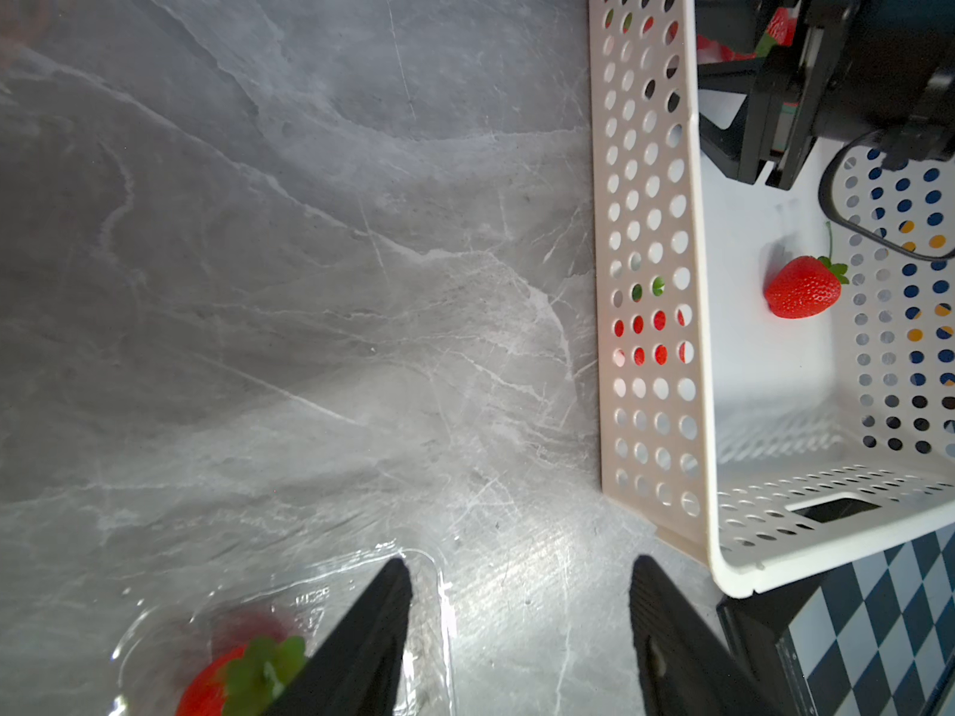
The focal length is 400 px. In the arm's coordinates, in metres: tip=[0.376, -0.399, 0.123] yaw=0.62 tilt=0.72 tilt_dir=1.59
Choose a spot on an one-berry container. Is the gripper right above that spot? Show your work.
One-berry container: at (310, 601)
Spot straight below the gripper: (427, 490)
Offset right in the picture ≈ -0.048 m
Offset up in the picture ≈ -0.037 m
Picture right, in the arm's axes = (cos(yaw), sin(yaw)) = (cos(0.62), sin(0.62)) = (0.814, 0.581)
Picture up, in the arm's axes = (-sin(yaw), cos(yaw)) = (-0.581, 0.814)
Move = offset right * picture right + offset up * picture up = -0.048 * (0.814, 0.581) + (-0.037) * (-0.581, 0.814) = (-0.018, -0.058) m
Goal = tip + move = (0.376, -0.399) + (-0.018, -0.058) = (0.358, -0.457) m
Length of the move = sqrt((-0.018)^2 + (-0.058)^2) = 0.061 m
Lined up (within 0.02 m)? 0.061 >= 0.02, so no
